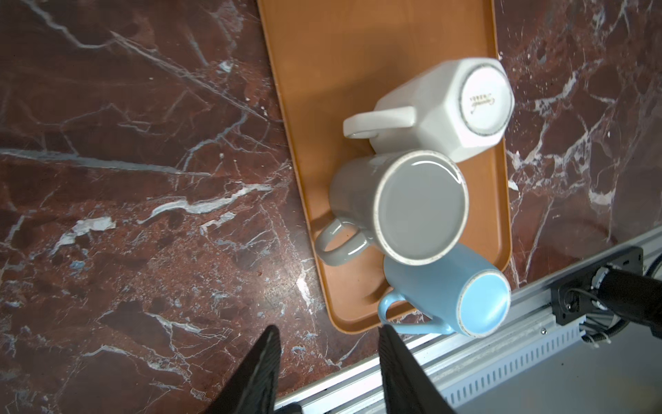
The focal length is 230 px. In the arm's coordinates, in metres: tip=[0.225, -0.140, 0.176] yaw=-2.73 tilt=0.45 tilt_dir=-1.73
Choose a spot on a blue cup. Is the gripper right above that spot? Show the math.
Blue cup: at (458, 289)
Going straight down, the gripper lands at: (288, 241)
Error right in the picture: about 0.128 m
Error up in the picture: about -0.023 m
Picture right, in the arm's axes = (cos(yaw), sin(yaw)) = (cos(-2.73), sin(-2.73)) = (-0.916, -0.400)
Picture up, in the arm's axes = (-sin(yaw), cos(yaw)) = (0.400, -0.916)
Move = error right * picture right + error up * picture up = 0.128 * (-0.916, -0.400) + (-0.023) * (0.400, -0.916) = (-0.126, -0.030) m
New position = tip + move = (0.225, -0.140) + (-0.126, -0.030) = (0.099, -0.170) m
Length of the move = sqrt((-0.126)^2 + (-0.030)^2) = 0.130 m
Lined up (within 0.02 m)? 0.130 >= 0.02, so no
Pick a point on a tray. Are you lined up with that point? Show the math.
Tray: at (348, 49)
Going straight down, the gripper lands at: (288, 241)
Error right in the picture: about 0.065 m
Error up in the picture: about 0.192 m
Picture right, in the arm's axes = (cos(yaw), sin(yaw)) = (cos(-2.73), sin(-2.73)) = (-0.916, -0.400)
Picture up, in the arm's axes = (-sin(yaw), cos(yaw)) = (0.400, -0.916)
Move = error right * picture right + error up * picture up = 0.065 * (-0.916, -0.400) + 0.192 * (0.400, -0.916) = (0.017, -0.202) m
New position = tip + move = (0.225, -0.140) + (0.017, -0.202) = (0.242, -0.342) m
Length of the move = sqrt(0.017^2 + (-0.202)^2) = 0.203 m
Lined up (within 0.02 m)? 0.203 >= 0.02, so no
